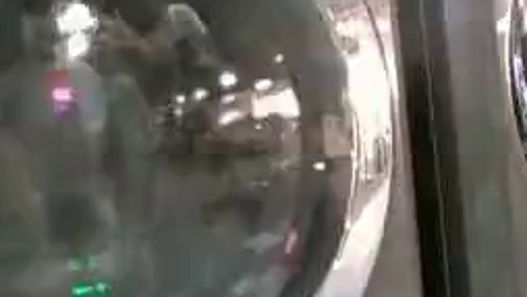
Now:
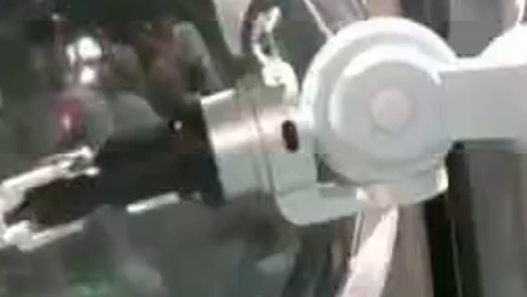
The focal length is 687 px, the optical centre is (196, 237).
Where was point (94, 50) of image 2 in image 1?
[85, 21]
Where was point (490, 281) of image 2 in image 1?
[477, 259]
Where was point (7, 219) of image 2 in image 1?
moved
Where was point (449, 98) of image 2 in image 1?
moved
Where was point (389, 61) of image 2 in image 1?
moved
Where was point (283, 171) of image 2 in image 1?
moved
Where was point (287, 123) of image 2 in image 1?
moved
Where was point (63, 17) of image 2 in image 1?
out of view
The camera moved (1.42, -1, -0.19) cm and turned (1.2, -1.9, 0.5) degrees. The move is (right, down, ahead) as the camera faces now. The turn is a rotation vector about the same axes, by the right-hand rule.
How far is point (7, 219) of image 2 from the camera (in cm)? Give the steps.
Match in image 1: it moved, so can't triangulate
Depth by eye ≈ 39.1 cm
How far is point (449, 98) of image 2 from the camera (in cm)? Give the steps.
Match in image 1: it moved, so can't triangulate
Depth by eye ≈ 37.4 cm
